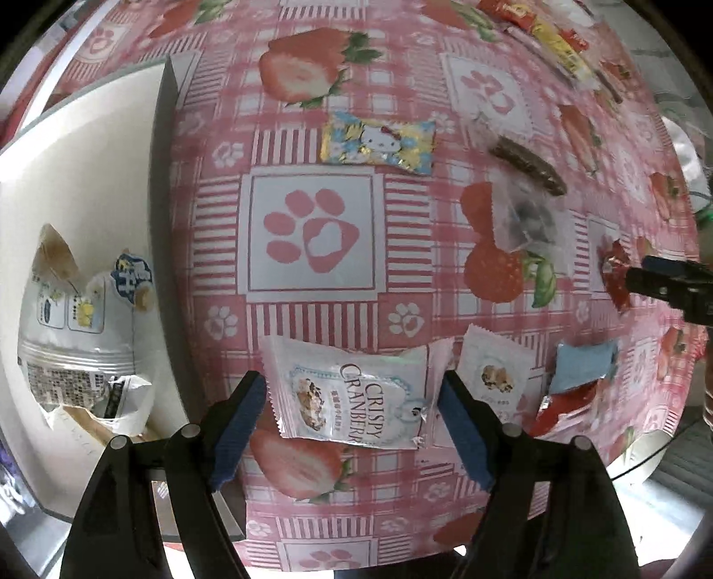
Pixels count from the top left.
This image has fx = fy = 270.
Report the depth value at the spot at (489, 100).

Approx. 17.6 cm

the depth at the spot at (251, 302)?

Approx. 16.2 cm

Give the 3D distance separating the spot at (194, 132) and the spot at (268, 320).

Approx. 15.1 cm

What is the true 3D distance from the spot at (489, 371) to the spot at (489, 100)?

Approx. 23.6 cm

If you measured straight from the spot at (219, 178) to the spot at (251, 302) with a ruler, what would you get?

Approx. 8.7 cm

